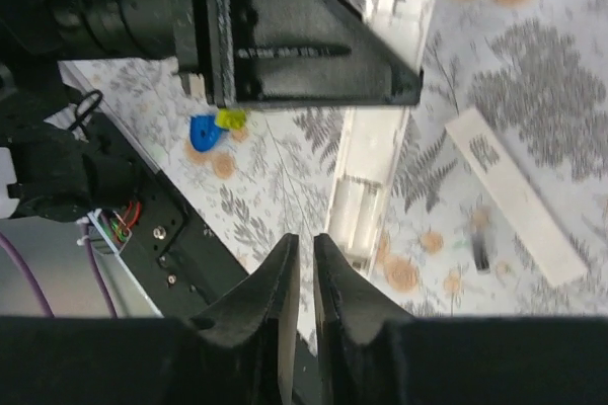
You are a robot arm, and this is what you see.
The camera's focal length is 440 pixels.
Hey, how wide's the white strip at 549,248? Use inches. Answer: About 1.1in.
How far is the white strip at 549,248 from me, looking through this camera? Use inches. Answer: 12.9in or so.
